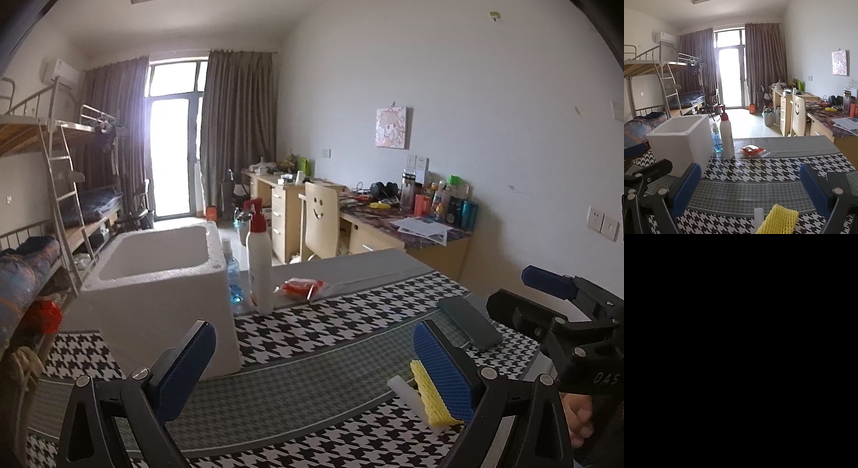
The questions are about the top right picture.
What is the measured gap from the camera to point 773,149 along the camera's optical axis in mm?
487

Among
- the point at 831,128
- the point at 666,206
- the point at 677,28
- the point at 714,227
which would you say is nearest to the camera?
the point at 666,206

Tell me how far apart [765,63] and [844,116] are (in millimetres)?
3098

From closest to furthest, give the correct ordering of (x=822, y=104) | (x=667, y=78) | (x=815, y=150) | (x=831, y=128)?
(x=815, y=150), (x=831, y=128), (x=822, y=104), (x=667, y=78)

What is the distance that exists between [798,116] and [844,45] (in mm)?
1004

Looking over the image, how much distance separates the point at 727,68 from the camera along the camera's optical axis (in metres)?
3.765

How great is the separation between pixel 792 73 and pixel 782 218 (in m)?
3.305

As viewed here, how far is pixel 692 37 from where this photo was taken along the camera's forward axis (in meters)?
3.348

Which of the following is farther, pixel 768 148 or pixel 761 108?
pixel 761 108

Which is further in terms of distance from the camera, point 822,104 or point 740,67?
point 740,67

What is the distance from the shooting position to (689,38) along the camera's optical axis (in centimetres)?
336.5

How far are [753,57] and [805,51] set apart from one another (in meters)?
1.764

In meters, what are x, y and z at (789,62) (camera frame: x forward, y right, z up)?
(3.149, 1.283, 1.533)

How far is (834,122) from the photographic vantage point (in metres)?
0.707

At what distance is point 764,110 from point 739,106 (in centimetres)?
149.9

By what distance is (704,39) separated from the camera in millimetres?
3354

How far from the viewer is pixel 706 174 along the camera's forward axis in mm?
381

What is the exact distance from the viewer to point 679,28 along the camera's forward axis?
3244mm

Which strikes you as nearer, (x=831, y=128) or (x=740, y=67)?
(x=831, y=128)

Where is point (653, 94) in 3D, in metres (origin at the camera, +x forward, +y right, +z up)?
(2.631, -2.198, 0.617)

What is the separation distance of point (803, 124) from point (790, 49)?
269.8 cm

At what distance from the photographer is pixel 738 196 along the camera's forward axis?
0.289 m

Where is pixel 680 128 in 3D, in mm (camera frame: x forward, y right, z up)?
(472, -242, -43)
